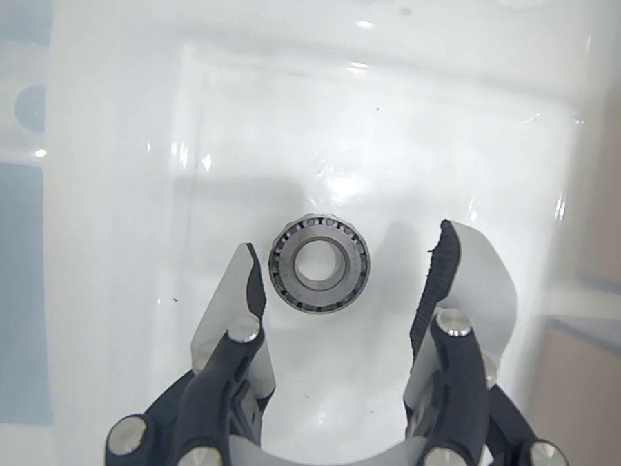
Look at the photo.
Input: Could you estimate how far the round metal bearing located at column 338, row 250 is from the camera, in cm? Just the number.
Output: 12.6
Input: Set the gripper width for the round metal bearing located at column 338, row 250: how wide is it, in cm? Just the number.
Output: 3.7
